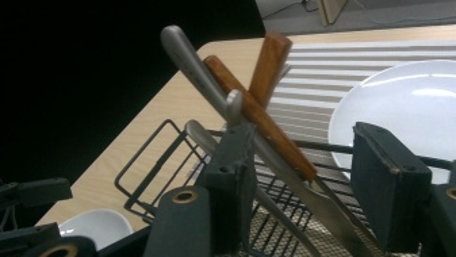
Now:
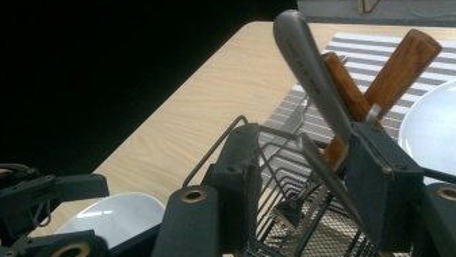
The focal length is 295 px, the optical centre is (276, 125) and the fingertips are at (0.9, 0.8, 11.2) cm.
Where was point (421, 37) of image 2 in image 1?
[275, 35]
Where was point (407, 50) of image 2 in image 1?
[267, 47]
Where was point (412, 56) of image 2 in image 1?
[270, 51]
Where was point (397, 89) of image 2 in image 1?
[267, 79]
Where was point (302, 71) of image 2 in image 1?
[188, 71]
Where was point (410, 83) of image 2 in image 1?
[277, 72]
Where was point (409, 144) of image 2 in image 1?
[336, 134]
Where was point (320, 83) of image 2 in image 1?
[202, 79]
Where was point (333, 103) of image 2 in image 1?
[216, 95]
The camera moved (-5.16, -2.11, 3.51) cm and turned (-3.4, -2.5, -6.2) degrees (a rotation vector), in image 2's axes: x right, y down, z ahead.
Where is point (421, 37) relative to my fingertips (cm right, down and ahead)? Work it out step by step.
Match in image 1: (275, 35)
Lens distortion: small
Without the rotation = (275, 35) rotated by (3.4, 2.5, 6.2) degrees = (299, 16)
Disparity in x = 299 − 421 = -122 px
Pixels from centre = 299 − 276 = 23 px
Depth = (focal length × move right − pixels from centre × move ahead) / disparity = (295 × (-5.16) − 23 × 3.51) / (-122) = (-1522.2 − 80.73) / (-122) = -1602.93 / (-122) = 13.1 cm
Right of the camera = (x − centre x) × depth / focal length = (421 − 276) × 13.1 / 295 = 6.4 cm
Down from the camera = (y − centre y) × depth / focal length = (37 − 125) × 13.1 / 295 = -3.9 cm
Offset = (right, down, depth) − fingertips = (6.4, -3.9, 13.1) − (0.9, 0.8, 11.2) = (5.5, -4.7, 1.9) cm
Would the fingertips close on that exact spot? no
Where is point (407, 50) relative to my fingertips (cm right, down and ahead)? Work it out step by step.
Match in image 1: (267, 47)
Lens distortion: small
Without the rotation = (267, 47) rotated by (3.4, 2.5, 6.2) degrees = (289, 28)
Disparity in x = 289 − 407 = -118 px
Pixels from centre = 289 − 276 = 13 px
Depth = (focal length × move right − pixels from centre × move ahead) / disparity = (295 × (-5.16) − 13 × 3.51) / (-118) = (-1522.2 − 45.63) / (-118) = -1567.83 / (-118) = 13.3 cm
Right of the camera = (x − centre x) × depth / focal length = (407 − 276) × 13.3 / 295 = 5.9 cm
Down from the camera = (y − centre y) × depth / focal length = (50 − 125) × 13.3 / 295 = -3.4 cm
Offset = (right, down, depth) − fingertips = (5.9, -3.4, 13.3) − (0.9, 0.8, 11.2) = (5.0, -4.2, 2.1) cm
Would the fingertips close on that exact spot? no
